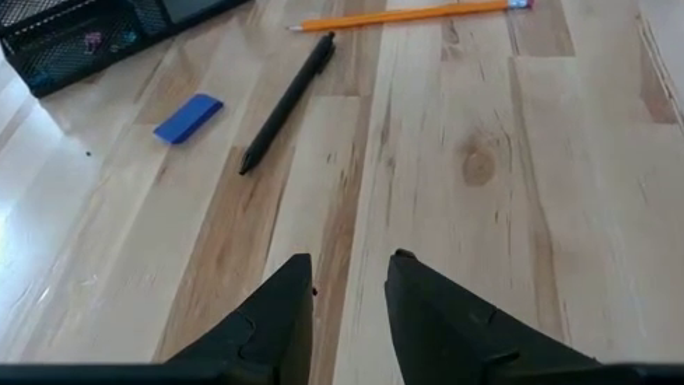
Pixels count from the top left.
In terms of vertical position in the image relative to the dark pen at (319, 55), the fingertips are further down.
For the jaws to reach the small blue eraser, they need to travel 0.089 metres to the left, 0.007 metres up and 0.219 metres forward.
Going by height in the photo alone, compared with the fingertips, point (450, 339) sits lower.
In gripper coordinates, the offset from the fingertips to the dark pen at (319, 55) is 0.008 metres to the left, 0.040 metres up and 0.247 metres forward.
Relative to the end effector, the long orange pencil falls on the right.
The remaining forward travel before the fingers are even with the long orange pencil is 0.269 metres.
